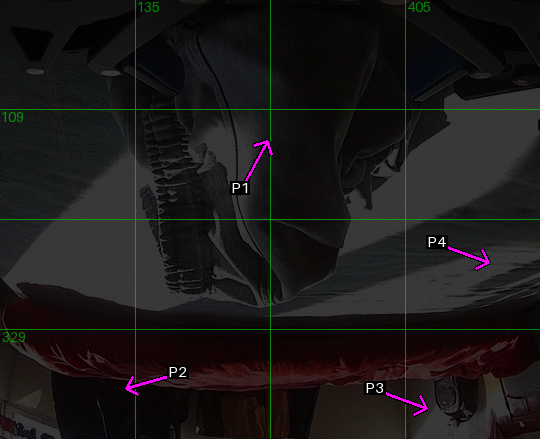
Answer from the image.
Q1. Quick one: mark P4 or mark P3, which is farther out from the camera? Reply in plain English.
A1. The more distant is mark P3.

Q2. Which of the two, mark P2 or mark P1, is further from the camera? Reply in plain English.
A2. Mark P2 is further.

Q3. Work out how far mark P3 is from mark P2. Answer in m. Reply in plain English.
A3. It comes to 1.99 meters.

